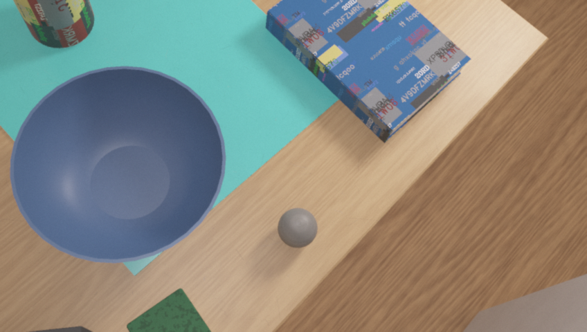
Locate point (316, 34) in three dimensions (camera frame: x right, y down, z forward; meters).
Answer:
(0.024, -0.134, 0.642)

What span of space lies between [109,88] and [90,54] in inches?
3.15

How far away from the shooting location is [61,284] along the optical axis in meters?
0.56

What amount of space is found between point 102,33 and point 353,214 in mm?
320

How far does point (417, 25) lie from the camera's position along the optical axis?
2.158 feet

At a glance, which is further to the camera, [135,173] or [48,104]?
[135,173]

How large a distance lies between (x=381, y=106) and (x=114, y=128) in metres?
0.26

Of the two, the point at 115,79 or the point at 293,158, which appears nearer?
the point at 115,79

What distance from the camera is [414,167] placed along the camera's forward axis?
0.64 metres

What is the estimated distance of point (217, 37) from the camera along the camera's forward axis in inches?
26.22

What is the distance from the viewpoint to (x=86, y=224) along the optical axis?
1.875ft

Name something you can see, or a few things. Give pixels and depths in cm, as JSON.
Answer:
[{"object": "book", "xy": [369, 55], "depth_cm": 64.0}, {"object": "ball", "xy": [297, 227], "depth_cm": 56.6}, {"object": "bowl", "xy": [118, 164], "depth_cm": 60.3}]

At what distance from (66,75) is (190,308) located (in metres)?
0.27

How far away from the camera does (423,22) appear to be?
0.66 metres

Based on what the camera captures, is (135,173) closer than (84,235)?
No

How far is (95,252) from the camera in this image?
1.765ft

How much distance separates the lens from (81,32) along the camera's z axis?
0.63 metres

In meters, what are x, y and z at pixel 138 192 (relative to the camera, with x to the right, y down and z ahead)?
(-0.147, 0.025, 0.595)
